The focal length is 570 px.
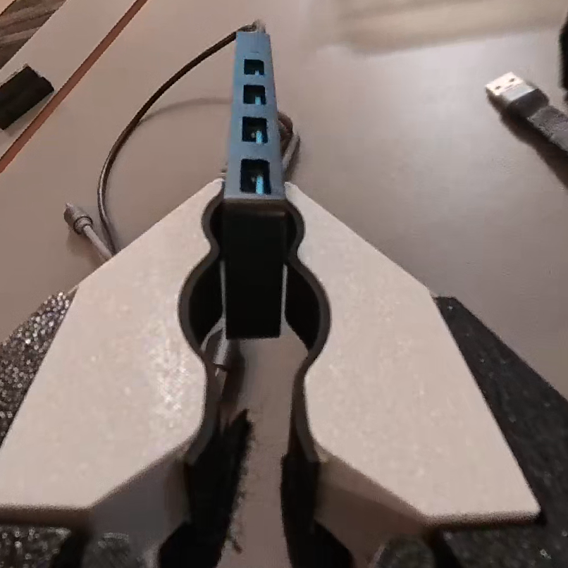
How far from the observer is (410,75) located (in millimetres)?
271

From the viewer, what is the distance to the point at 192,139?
0.32m

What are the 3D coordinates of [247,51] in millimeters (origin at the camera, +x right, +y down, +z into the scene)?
(-11, -65, 153)

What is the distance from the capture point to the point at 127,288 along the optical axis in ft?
0.31

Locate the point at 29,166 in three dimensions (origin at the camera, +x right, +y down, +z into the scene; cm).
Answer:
(-18.5, -8.6, 39.3)

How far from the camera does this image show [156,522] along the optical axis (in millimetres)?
72

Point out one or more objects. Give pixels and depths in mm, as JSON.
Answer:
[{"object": "blue USB hub", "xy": [256, 124], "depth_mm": 124}, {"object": "grey table", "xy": [419, 21], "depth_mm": 295}]

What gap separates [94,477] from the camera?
0.07m

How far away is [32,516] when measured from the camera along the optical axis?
2.51 inches

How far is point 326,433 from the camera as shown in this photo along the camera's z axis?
7.4 cm

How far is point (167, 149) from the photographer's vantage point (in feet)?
1.07
